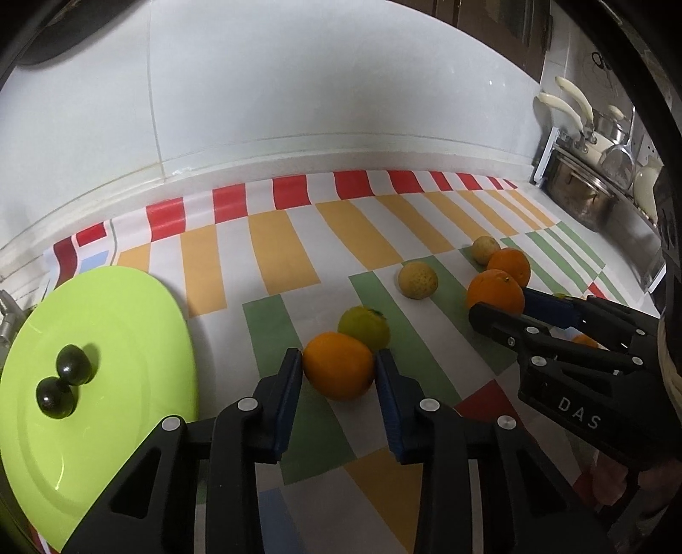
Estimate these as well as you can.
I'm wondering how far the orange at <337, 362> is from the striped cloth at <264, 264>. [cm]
Straight line: 11.5 centimeters.
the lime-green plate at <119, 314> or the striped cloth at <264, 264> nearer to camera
The lime-green plate is in front.
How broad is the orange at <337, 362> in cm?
3.3 centimeters, roughly.
